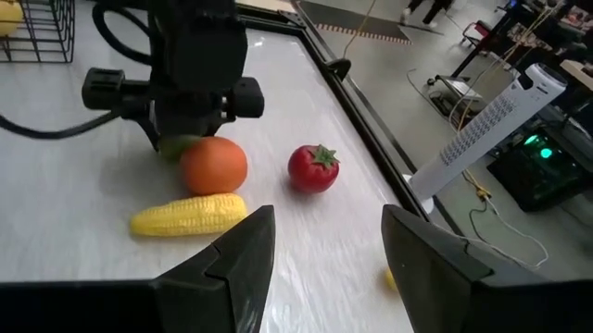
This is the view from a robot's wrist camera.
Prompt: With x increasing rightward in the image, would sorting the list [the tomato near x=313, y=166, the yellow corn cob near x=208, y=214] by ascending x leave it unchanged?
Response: No

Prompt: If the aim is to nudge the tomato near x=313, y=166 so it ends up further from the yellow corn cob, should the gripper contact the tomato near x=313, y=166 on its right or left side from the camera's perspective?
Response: Left

